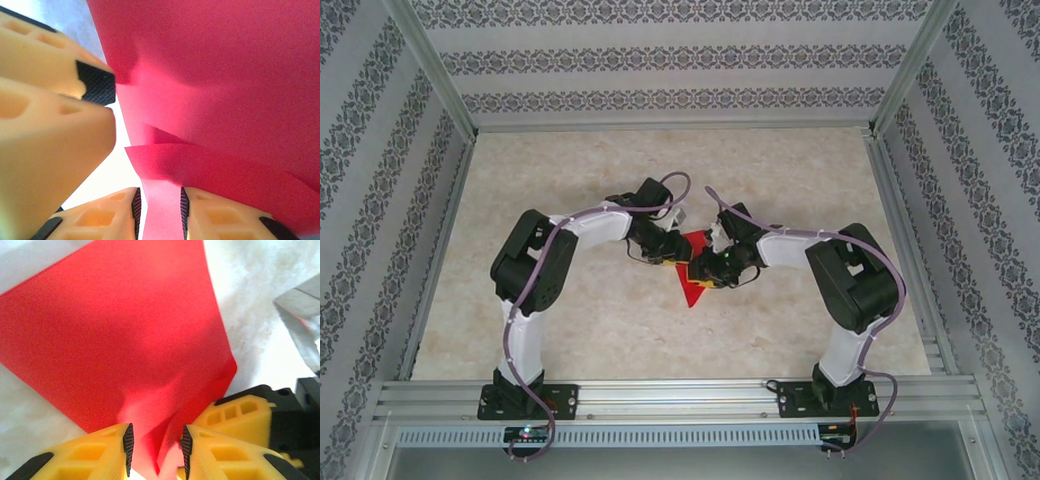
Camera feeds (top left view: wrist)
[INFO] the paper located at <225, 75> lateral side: right
